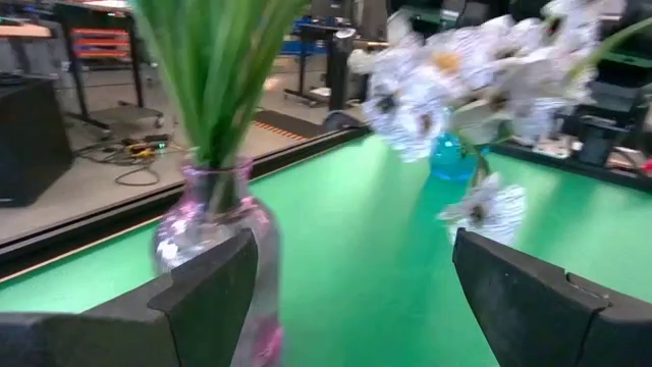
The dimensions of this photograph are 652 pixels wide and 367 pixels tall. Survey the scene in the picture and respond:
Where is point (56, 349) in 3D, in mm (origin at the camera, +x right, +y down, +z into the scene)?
(-30, 18, 37)

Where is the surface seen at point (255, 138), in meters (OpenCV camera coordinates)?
(-0.671, -0.440, 3.009)

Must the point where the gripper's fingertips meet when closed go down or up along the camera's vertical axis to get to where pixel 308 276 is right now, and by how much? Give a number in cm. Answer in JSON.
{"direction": "down", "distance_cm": 5.4}

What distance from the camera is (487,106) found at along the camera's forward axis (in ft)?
0.706

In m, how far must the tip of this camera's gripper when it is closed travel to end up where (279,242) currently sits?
0.062

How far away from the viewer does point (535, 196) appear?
45.2cm

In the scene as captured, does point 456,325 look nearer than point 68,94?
Yes

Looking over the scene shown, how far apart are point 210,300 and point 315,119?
146.75 inches

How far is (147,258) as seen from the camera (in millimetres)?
270

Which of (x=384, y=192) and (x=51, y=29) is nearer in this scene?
(x=384, y=192)

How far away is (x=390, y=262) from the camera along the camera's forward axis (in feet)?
0.963

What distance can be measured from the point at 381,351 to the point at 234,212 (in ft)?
0.455

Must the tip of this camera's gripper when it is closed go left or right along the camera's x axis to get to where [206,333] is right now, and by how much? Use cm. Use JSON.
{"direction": "left", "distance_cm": 3.7}

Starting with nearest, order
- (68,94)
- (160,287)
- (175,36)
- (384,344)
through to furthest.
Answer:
(160,287) < (175,36) < (384,344) < (68,94)

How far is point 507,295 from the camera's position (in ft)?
0.261

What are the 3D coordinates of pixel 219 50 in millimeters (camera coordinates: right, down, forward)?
(-34, -42, 102)

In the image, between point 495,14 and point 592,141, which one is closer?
point 495,14

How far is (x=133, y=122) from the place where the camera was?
289.6cm

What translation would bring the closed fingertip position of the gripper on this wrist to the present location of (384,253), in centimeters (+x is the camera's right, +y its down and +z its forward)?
(4.1, 4.3, 19.5)

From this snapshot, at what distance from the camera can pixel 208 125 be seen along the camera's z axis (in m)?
0.117

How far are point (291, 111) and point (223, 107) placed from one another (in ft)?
12.925

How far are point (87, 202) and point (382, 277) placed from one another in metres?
2.084

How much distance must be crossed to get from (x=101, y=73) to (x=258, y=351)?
4.395 meters

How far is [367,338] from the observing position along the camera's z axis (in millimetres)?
218

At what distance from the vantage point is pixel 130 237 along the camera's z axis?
29.4 cm

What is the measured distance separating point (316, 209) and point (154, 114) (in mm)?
3210

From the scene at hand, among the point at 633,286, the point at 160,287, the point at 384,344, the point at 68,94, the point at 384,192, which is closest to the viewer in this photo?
the point at 160,287
